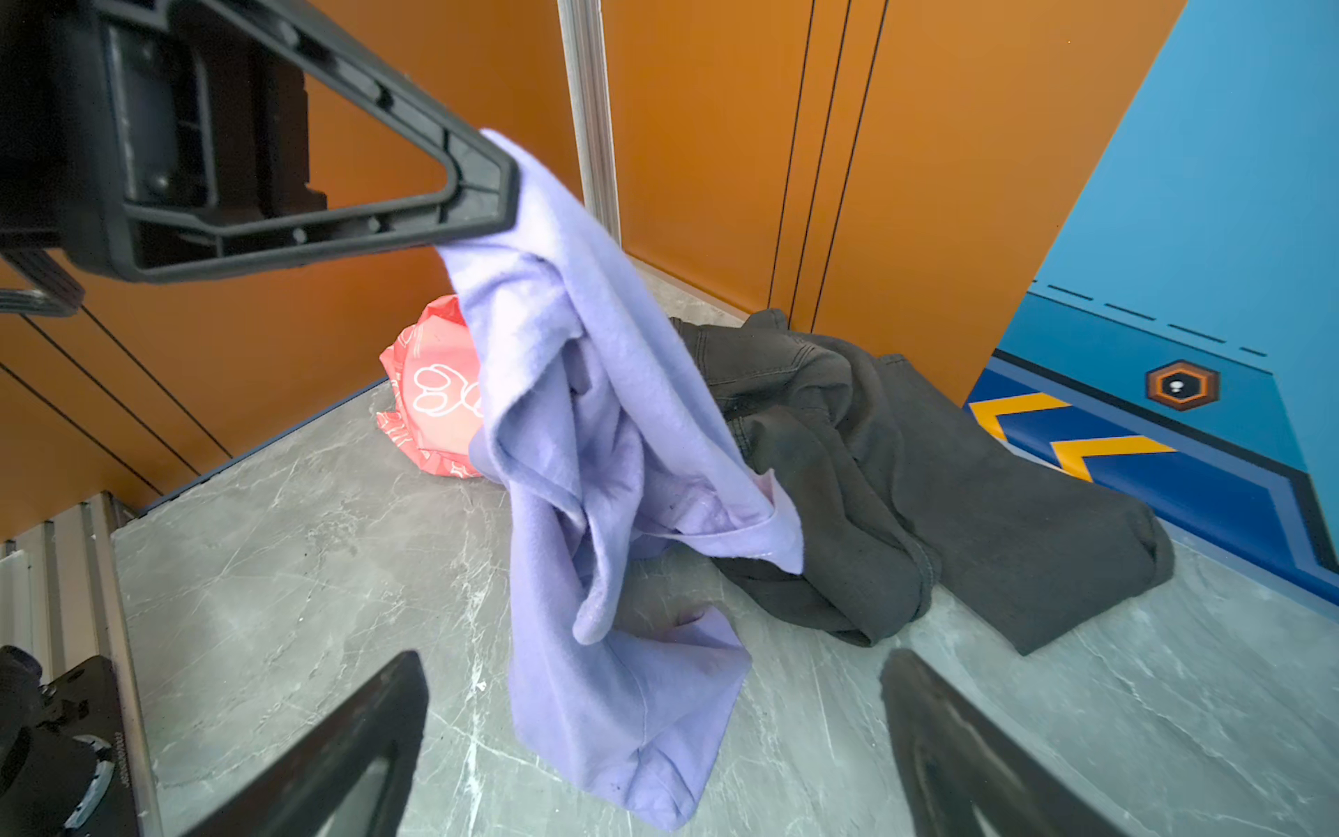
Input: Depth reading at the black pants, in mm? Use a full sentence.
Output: The camera is separated from the black pants by 443 mm.
